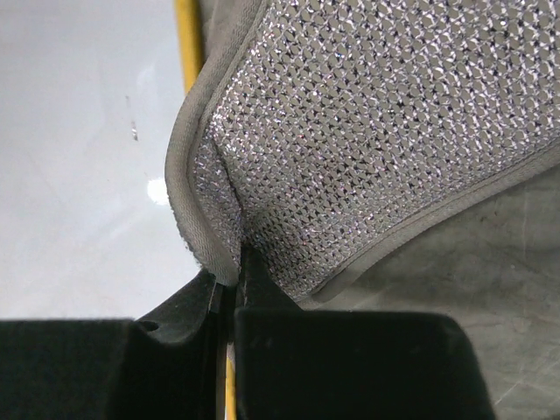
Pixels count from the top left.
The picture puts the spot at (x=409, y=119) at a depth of 4in.
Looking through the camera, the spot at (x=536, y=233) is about 5in away.
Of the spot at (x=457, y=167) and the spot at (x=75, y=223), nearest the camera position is the spot at (x=457, y=167).
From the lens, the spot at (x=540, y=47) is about 4in away.
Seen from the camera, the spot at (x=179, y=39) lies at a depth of 5in.
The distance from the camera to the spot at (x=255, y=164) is 5in.
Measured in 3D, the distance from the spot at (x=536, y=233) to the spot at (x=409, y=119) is 2in.
